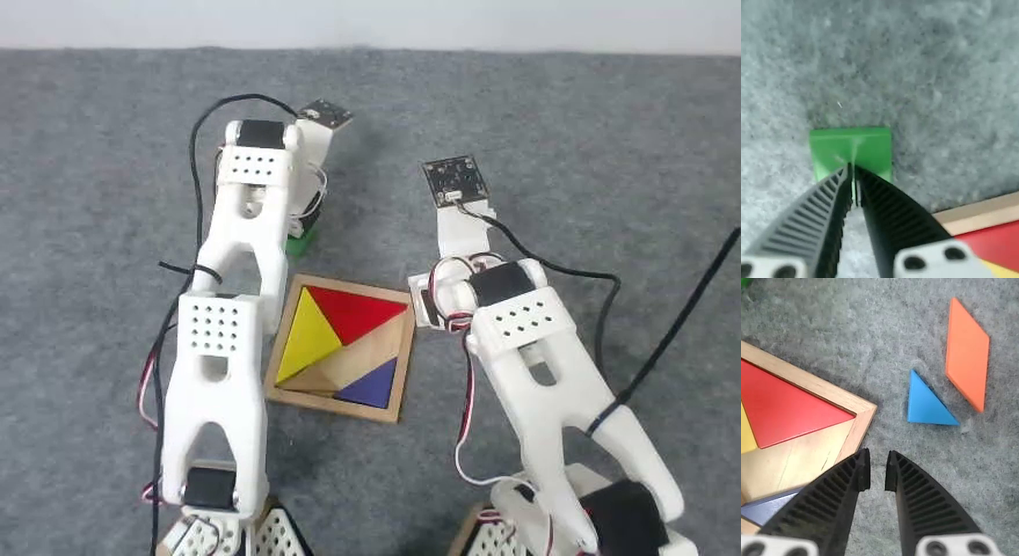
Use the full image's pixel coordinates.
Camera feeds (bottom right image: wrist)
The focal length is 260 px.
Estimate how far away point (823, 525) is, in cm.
8.5
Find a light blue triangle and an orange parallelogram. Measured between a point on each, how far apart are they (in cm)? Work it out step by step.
Light blue triangle: at (927, 406), depth ≈ 16.9 cm
Orange parallelogram: at (967, 353), depth ≈ 16.5 cm
Offset in the image plane ≈ 4.1 cm
Depth offset = 16.9 − 16.5 = 0.4 cm
Total distance = √(offset in the image plane² + depth offset²) = √(4.1² + 0.4²) = 4.1 cm
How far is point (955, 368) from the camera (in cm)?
16.6
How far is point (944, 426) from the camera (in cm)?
17.7
